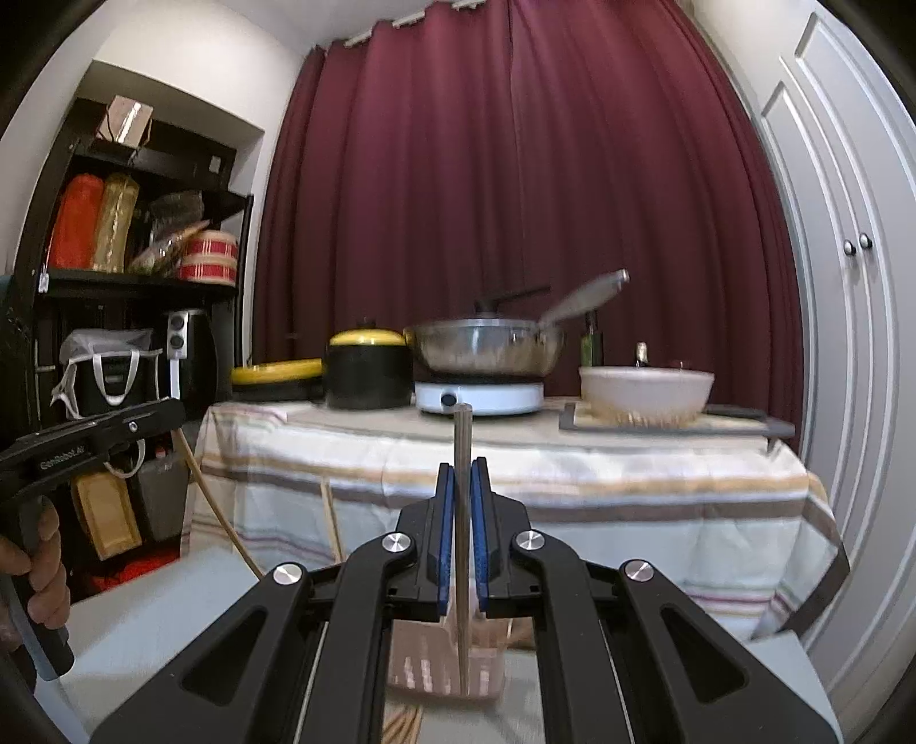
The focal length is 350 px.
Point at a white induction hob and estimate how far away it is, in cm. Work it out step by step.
Position in the image: (507, 399)
Edges: (415, 398), (543, 398)
Size in the image = 543 - 415 = 128 px
True size ≈ 23.4 cm
Depth = focal length × true size / size in the image = 350 × 23.4 / 128 = 64.0 cm
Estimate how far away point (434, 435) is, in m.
0.56
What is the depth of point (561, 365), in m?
0.91
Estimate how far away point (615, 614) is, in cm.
6.2
